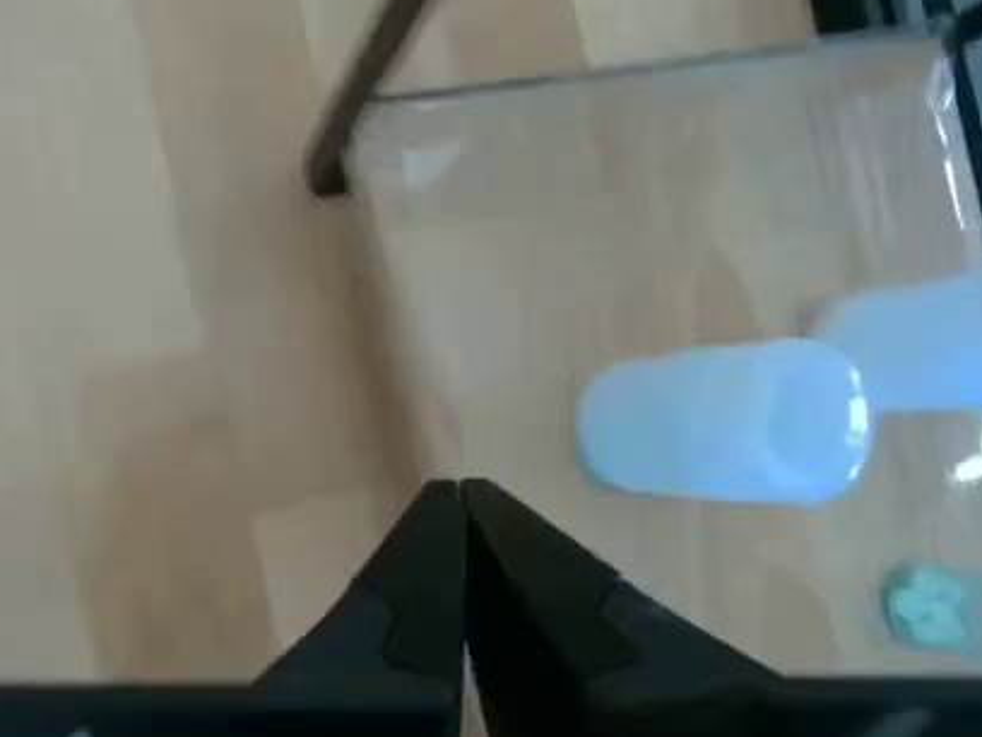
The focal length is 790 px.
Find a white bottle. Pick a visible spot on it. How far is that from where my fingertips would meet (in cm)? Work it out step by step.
Where the fingertips would meet: at (455, 528), depth ~ 10.9 cm
White bottle: at (711, 422), depth ~ 15.8 cm
Ahead = object depth - fingertip depth = 15.8 - 10.9 = 4.9 cm
Right of the fingertips ~ 5.7 cm
Down from the fingertips ~ -1.3 cm
Straight-line distance = sqrt(ahead**2 + right**2 + down**2) = sqrt(4.9**2 + 5.7**2 + (-1.3)**2) = 7.6 cm
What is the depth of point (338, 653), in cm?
6.3
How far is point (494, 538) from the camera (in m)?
0.09
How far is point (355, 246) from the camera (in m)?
0.23
